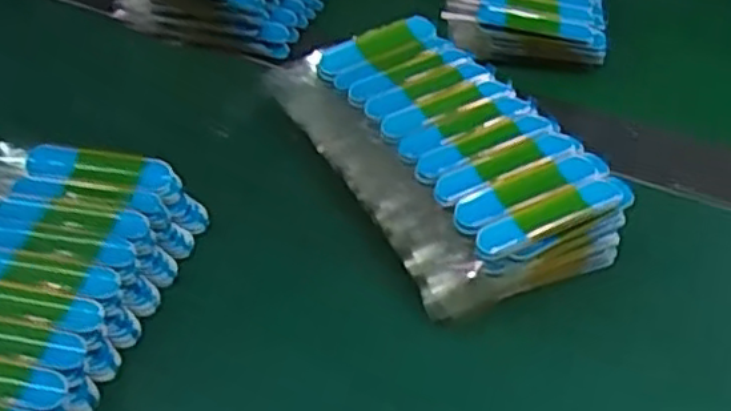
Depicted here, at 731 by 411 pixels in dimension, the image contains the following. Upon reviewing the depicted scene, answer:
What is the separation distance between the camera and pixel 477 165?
1.148 feet

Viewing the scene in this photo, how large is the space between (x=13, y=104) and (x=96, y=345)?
18.9 cm

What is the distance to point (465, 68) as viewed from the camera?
1.320 ft

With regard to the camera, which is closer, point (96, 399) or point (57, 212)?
point (96, 399)

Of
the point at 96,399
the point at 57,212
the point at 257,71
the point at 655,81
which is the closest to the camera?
the point at 96,399

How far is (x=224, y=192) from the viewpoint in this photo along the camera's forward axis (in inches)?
15.29

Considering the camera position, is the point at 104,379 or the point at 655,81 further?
the point at 655,81

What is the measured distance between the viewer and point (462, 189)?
0.342 m

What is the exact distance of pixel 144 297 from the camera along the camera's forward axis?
0.338 m

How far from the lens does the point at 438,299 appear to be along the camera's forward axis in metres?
0.329

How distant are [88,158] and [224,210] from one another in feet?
0.200

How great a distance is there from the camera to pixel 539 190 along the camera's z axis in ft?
1.112

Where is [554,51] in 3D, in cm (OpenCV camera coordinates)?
(10.2, -8.3, 46.2)

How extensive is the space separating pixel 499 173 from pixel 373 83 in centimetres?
8.3

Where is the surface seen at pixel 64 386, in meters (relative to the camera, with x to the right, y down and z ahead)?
(-0.101, 0.061, 0.295)

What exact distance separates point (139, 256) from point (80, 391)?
5.8 cm

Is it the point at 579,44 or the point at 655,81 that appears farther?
the point at 655,81

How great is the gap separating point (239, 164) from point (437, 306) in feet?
0.414

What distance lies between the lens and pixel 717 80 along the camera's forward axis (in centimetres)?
128.8

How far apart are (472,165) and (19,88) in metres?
0.246

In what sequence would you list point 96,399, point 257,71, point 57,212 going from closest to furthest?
point 96,399 → point 57,212 → point 257,71

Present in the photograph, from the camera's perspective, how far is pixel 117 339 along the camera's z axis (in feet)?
1.058

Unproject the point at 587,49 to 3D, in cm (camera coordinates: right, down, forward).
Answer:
(11.9, -8.4, 46.0)
